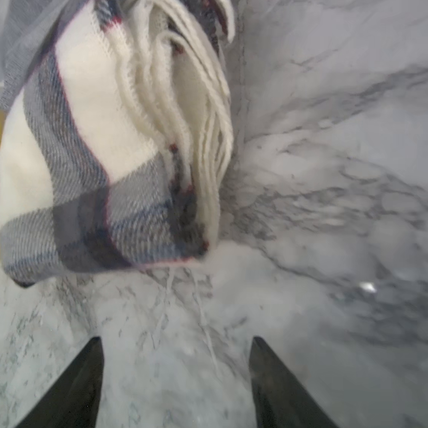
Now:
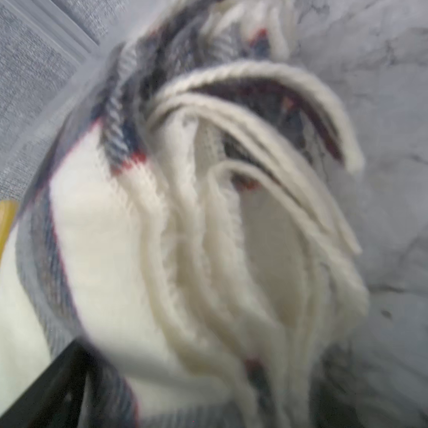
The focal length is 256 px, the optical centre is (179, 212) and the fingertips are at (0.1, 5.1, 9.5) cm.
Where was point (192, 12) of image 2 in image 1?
out of view
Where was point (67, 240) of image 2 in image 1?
[69, 76]
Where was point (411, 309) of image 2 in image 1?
[271, 142]
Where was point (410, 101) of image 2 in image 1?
[297, 26]
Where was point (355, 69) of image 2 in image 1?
[274, 4]
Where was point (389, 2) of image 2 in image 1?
out of view
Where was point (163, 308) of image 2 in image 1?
[126, 96]
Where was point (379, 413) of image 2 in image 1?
[246, 193]
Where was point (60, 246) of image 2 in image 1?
[63, 82]
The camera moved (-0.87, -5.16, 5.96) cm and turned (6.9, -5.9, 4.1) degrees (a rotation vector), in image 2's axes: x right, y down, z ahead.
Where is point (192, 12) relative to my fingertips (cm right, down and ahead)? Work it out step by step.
In image 1: out of view, so can't triangulate
Estimated depth ≈ 7.6 cm
Right of the camera ≈ 0.4 cm
Down from the camera ≈ -5.5 cm
From the fingertips = (right, down, depth) - fingertips = (0.4, -5.5, 7.6) - (0.1, 5.1, 9.5) = (0.3, -10.6, -1.9) cm
Is that point where the fingertips would close? no
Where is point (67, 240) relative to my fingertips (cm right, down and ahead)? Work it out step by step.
In image 1: (69, 76)
Lens distortion: small, but non-square pixels can throw off triangulation
Estimated depth ≈ 7.5 cm
Right of the camera = (x - centre x) · depth / focal length = (67 - 179) · 7.5 / 256 = -3.3 cm
Down from the camera = (y - centre y) · depth / focal length = (240 - 212) · 7.5 / 256 = 0.8 cm
From the fingertips = (right, down, depth) - fingertips = (-3.3, 0.8, 7.5) - (0.1, 5.1, 9.5) = (-3.4, -4.3, -2.0) cm
Is that point where the fingertips would close? no
